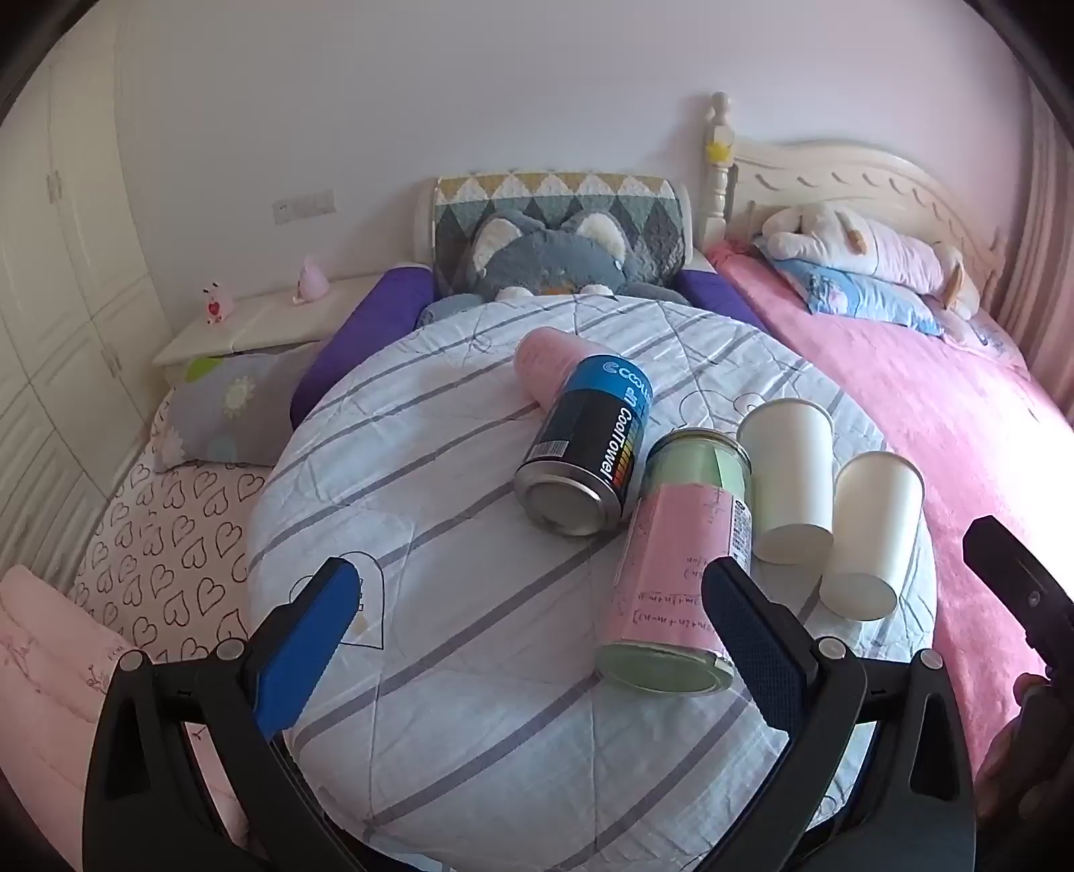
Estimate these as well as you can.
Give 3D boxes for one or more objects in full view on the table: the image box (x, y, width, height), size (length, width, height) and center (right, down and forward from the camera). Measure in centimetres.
1. black blue can: [514, 354, 138, 182]; [10.9, 5.9, 5.9]; [3.6, 0.7, 26.3] cm

